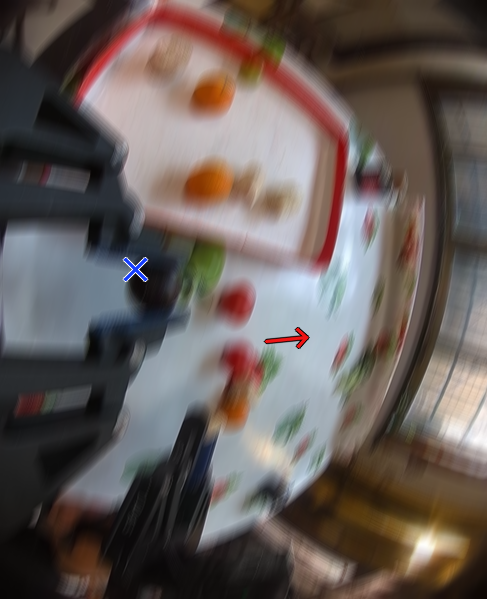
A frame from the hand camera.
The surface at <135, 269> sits 0.105 m from the camera.
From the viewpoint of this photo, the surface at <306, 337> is 0.329 m away.
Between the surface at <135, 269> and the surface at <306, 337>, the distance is 0.282 m.
